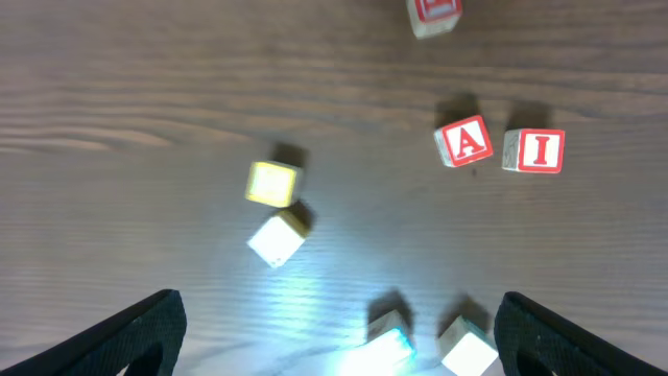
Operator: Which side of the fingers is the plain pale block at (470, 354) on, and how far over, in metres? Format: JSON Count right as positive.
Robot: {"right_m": 0.102}
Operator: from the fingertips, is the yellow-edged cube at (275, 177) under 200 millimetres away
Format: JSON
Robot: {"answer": true}
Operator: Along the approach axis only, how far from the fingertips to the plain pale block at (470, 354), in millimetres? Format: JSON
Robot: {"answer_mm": 103}
